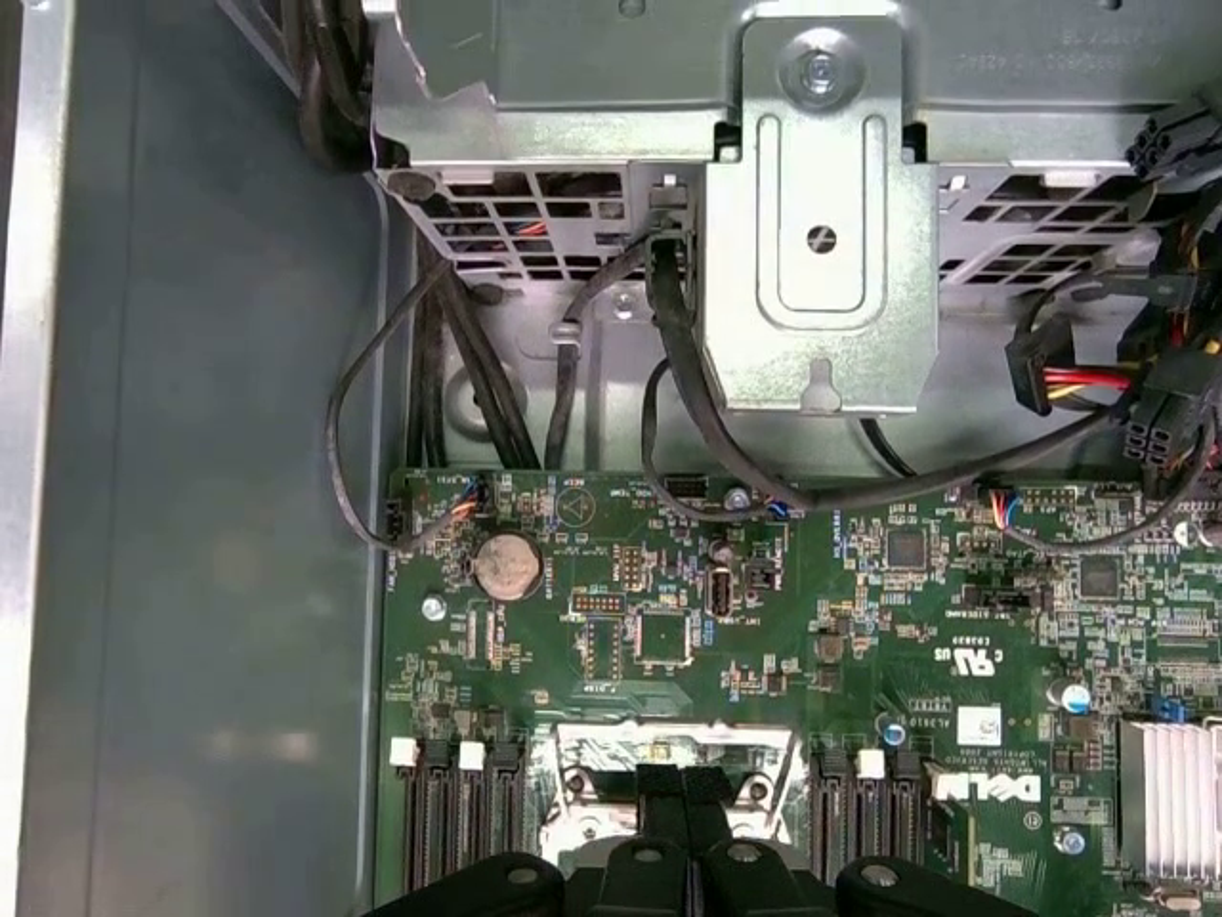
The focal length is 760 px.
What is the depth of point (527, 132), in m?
0.16
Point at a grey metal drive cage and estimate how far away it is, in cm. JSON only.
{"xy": [821, 213], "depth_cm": 15.6}
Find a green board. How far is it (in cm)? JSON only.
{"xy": [631, 574], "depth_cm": 23.6}
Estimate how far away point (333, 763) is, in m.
0.21
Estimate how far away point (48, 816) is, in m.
0.10
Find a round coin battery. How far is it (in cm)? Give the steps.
Position in the image: (505, 562)
Edge pixels: (483, 590), (533, 540)
Size in pixels = √((533 - 483)² + (590 - 540)²) = 71 px
Actual size ≈ 2.2 cm
Distance from the camera = focal length · actual size / size in pixels = 760 · 2.2 / 71 = 23.5 cm
